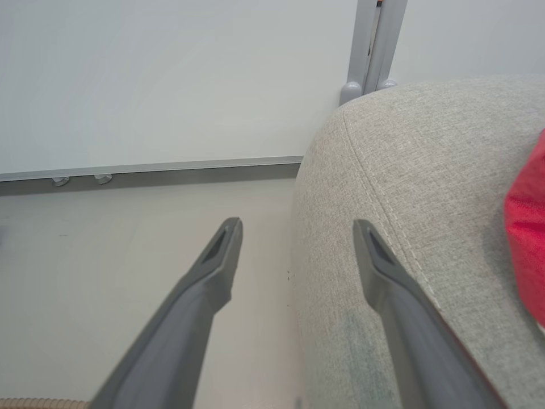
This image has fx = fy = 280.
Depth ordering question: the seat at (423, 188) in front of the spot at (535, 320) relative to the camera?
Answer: No
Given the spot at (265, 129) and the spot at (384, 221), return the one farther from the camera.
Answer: The spot at (265, 129) is deeper.
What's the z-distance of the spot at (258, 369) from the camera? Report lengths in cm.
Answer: About 37.6 centimeters.
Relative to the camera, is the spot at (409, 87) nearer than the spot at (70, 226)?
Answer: Yes
